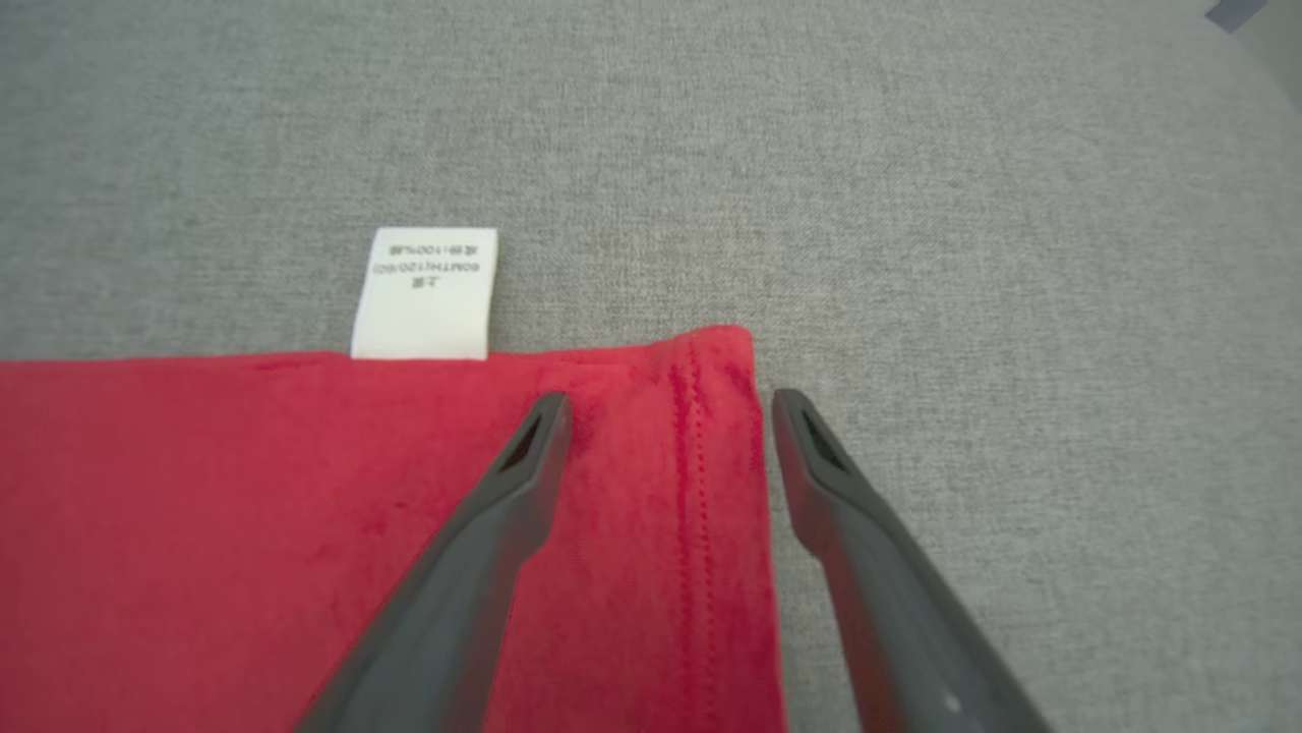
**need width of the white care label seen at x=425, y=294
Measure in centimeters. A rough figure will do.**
3

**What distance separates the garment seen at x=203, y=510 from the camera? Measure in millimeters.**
93

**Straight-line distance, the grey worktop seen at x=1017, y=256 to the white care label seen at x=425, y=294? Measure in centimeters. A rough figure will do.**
15

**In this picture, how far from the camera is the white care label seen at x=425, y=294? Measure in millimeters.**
105

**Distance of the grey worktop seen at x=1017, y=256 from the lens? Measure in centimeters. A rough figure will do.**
13

